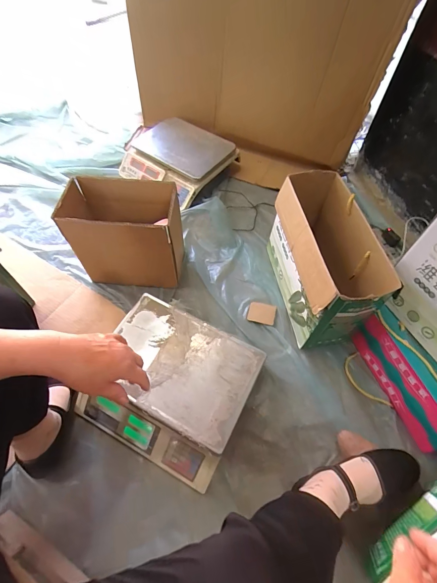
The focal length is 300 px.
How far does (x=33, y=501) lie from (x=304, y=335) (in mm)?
675

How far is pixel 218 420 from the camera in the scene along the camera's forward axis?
0.60 m

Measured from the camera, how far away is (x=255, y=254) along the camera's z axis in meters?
0.96

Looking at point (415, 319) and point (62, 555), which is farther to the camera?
point (415, 319)

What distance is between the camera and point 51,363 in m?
0.33

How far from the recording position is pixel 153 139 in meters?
1.18

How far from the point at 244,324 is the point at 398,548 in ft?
1.89

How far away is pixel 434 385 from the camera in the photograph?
2.039ft

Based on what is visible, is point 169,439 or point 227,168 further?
point 227,168

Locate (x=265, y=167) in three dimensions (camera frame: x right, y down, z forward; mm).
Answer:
(183, -485, 1185)

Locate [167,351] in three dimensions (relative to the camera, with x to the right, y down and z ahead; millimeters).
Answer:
(-114, 135, 677)

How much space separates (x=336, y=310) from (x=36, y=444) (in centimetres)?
62.7

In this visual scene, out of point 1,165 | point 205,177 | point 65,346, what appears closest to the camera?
point 65,346

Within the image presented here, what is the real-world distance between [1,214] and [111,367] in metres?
1.00

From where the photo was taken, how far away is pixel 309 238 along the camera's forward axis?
2.137ft

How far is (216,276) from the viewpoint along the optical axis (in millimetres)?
916

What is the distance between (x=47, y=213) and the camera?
1.05 meters

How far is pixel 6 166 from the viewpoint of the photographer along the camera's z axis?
3.989 feet

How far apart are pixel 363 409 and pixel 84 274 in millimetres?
853

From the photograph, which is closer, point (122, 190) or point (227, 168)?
point (122, 190)

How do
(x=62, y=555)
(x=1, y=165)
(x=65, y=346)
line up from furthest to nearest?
(x=1, y=165), (x=62, y=555), (x=65, y=346)

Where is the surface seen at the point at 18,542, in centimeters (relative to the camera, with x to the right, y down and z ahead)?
(-37.0, 46.6, 56.2)

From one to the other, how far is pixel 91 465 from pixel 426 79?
1.29 metres
